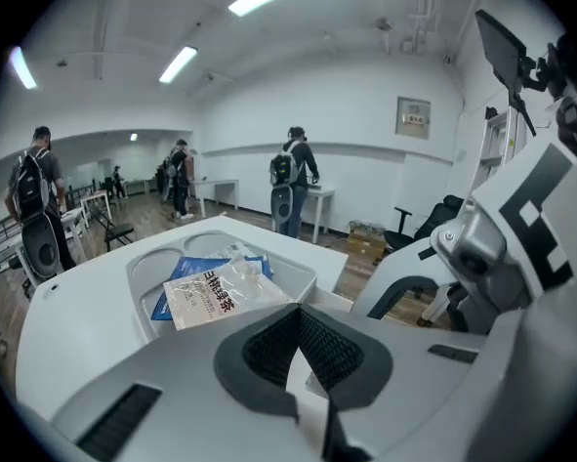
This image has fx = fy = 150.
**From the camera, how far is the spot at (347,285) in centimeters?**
It's roughly 143 centimeters from the lens.

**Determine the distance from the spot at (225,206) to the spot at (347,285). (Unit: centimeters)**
It comes to 371 centimeters.

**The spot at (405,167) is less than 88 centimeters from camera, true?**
no

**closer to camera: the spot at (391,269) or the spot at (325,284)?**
The spot at (391,269).

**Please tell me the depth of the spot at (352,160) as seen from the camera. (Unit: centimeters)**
Roughly 207 centimeters.

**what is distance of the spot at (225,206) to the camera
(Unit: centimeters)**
Its depth is about 396 centimeters.

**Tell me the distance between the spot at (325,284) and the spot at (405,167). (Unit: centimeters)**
I get 232 centimeters.

